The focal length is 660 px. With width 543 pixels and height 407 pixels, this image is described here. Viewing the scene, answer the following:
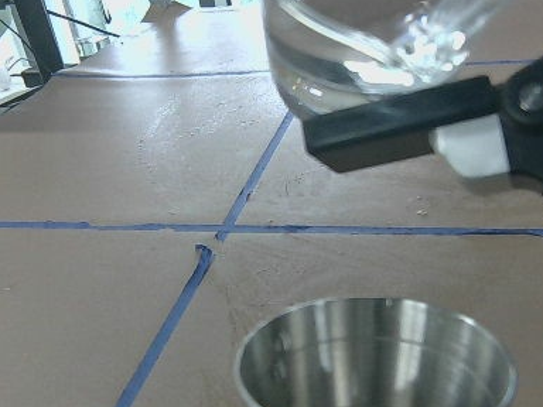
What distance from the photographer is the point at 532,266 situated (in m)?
0.46

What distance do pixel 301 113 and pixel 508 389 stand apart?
89 millimetres

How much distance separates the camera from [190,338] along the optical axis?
17.55 inches

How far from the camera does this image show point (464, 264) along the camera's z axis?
0.47 m

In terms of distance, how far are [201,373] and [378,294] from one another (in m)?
0.13

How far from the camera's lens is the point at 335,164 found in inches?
5.53

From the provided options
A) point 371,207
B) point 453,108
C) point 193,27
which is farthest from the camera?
point 193,27

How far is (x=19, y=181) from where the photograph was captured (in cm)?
70.9

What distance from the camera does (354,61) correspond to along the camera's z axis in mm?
135

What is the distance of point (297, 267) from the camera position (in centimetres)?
50.0

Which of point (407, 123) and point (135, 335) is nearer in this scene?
point (407, 123)

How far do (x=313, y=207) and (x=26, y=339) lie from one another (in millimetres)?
251

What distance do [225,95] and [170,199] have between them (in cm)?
26.8

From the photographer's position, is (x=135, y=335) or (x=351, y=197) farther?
(x=351, y=197)

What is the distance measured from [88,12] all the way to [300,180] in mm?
793

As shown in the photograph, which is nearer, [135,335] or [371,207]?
[135,335]

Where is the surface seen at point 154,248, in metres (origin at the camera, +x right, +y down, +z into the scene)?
(-0.097, 0.037, 0.555)

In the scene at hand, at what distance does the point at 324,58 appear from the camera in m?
0.14

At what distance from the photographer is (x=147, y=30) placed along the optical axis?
3.934 ft

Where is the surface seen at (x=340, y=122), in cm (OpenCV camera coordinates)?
(1.4, -1.7, 13.5)

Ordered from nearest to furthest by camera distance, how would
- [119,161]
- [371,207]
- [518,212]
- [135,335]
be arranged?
[135,335]
[518,212]
[371,207]
[119,161]

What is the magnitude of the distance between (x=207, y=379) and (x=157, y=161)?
1.122ft

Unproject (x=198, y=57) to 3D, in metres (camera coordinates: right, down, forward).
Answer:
(-0.110, -0.224, 1.022)
